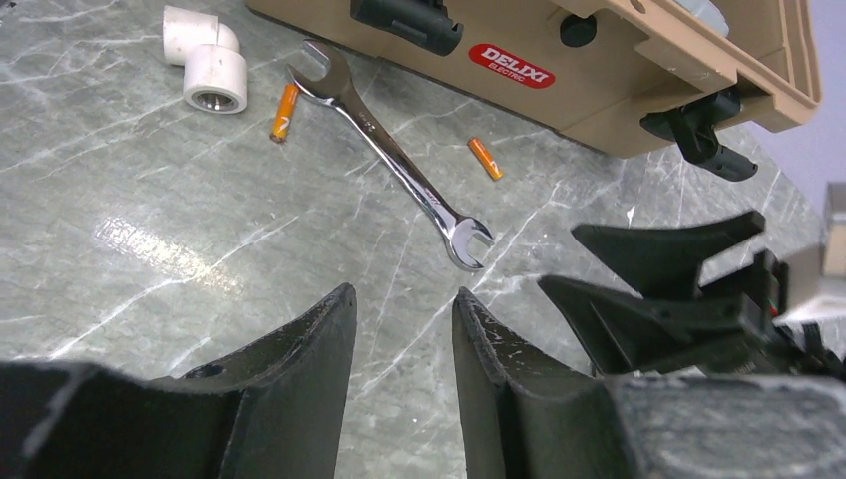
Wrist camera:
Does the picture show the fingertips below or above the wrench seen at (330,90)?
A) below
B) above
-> A
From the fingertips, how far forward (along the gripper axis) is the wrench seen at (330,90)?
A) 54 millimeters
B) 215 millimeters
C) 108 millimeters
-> B
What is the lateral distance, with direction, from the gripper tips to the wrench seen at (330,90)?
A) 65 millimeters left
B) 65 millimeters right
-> A
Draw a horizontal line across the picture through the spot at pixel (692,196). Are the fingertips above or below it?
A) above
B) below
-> B
